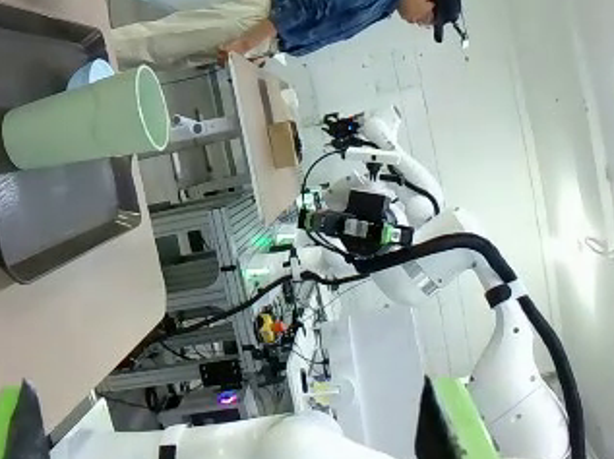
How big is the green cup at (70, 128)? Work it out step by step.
Physical span ≈ 17.5 cm
Opposite edges: (4, 145), (166, 104)
Span in pixels = √((166 − 4)² + (145 − 104)²) = 167 px
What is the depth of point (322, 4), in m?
2.544
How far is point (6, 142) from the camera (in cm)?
68.5
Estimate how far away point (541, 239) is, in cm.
486.7
